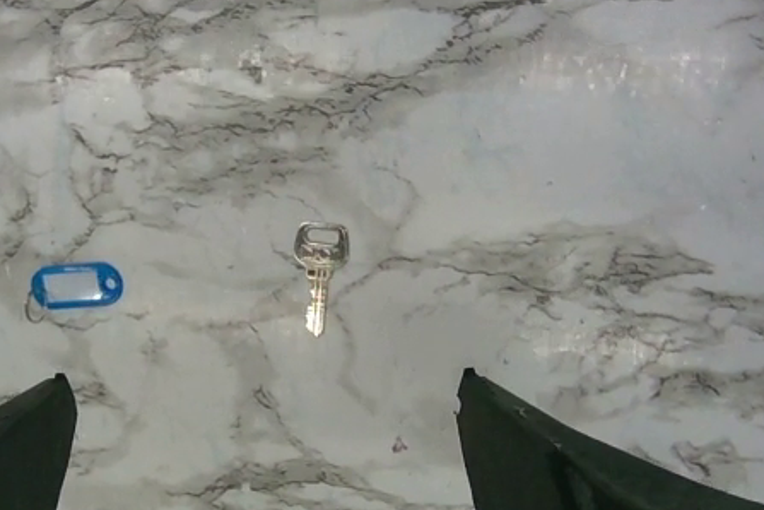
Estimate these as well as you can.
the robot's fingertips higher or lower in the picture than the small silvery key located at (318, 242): lower
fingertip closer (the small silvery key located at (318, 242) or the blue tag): small silvery key
